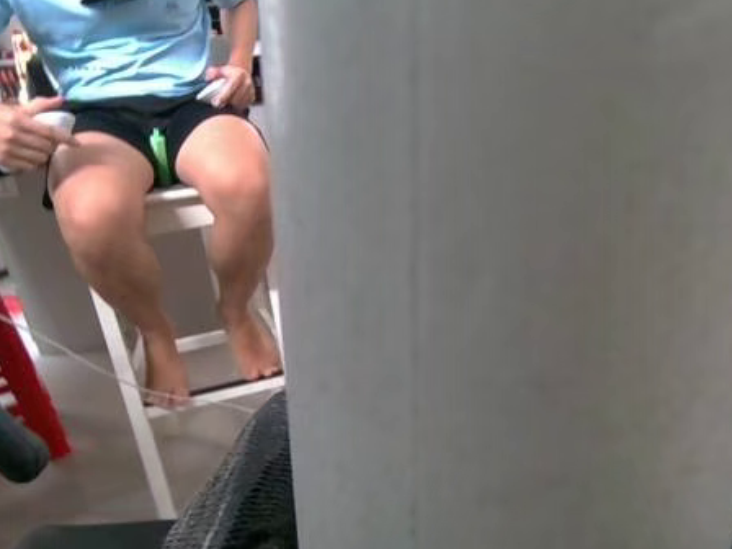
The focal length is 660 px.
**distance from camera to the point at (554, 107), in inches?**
Around 2 in.

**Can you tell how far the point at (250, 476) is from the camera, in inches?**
It's about 3 in away.

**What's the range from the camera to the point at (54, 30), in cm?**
It's about 123 cm away.

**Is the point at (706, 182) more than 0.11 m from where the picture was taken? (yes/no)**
No.

